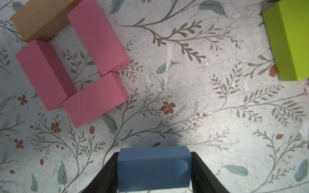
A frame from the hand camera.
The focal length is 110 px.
[request] How much must you move, and which ways, to put your fingers on the pink blocks at (93,93)?
[reply] Move the gripper 5.9 centimeters to the left, 4.3 centimeters up and 3.2 centimeters forward.
